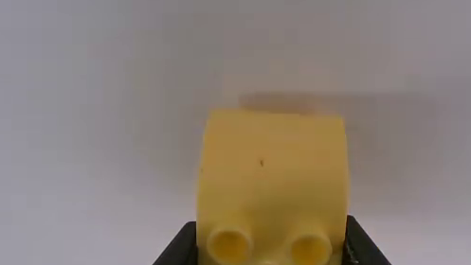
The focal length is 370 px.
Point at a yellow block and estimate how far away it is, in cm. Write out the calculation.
Position in the image: (273, 162)
Edge pixels: (197, 217), (345, 226)
Size in the image = sqrt((345 - 197)^2 + (226 - 217)^2) = 148 px
True size: about 3.1 cm
Depth = focal length * true size / size in the image = 370 * 3.1 / 148 = 7.8 cm
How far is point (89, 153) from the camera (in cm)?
10.9
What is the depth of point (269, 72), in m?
0.095
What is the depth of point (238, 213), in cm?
7.8
